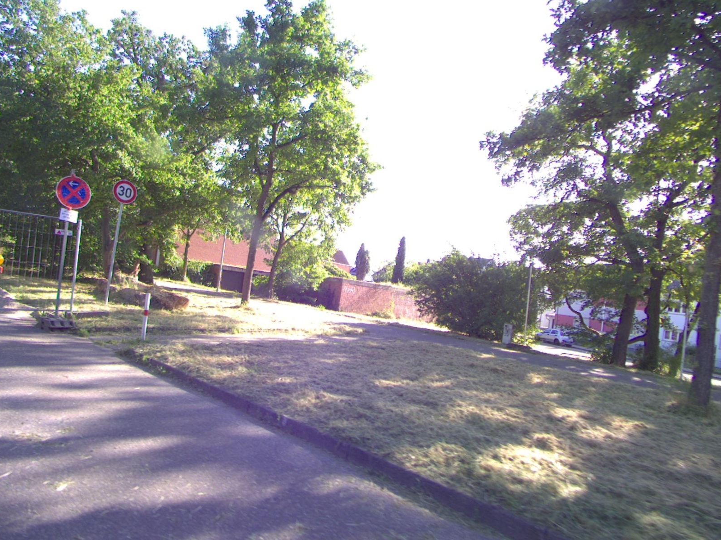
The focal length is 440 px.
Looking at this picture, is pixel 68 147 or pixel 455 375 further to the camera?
pixel 68 147

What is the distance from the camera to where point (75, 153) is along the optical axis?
631 inches

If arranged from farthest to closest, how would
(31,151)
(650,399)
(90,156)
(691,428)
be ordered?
(90,156) > (31,151) > (650,399) > (691,428)

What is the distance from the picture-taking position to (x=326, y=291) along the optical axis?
29.6 metres

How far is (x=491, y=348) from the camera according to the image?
15.3 meters

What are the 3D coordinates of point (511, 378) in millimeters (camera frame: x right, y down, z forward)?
(3050, 2122, 9012)

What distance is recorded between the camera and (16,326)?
832cm

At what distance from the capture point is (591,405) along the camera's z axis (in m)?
7.27

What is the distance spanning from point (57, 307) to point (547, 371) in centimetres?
1209

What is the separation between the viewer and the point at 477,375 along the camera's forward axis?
29.2ft

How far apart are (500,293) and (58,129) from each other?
60.0 feet

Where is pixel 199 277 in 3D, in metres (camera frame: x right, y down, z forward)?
(-13.47, 0.64, 36.97)

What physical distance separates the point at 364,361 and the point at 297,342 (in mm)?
2591

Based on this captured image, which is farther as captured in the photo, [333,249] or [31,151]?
[333,249]

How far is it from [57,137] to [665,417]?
17.0 m

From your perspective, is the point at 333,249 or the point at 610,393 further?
the point at 333,249

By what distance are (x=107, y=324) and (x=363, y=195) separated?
11.9 metres

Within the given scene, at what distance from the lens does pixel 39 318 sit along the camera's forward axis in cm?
962

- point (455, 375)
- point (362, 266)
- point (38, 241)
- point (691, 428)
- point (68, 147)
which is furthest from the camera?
point (362, 266)

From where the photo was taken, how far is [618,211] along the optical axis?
2042cm

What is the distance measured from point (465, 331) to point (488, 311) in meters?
1.32

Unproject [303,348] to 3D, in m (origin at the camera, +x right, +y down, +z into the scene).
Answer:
(-1.19, 1.58, 9.17)

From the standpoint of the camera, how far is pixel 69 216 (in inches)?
800
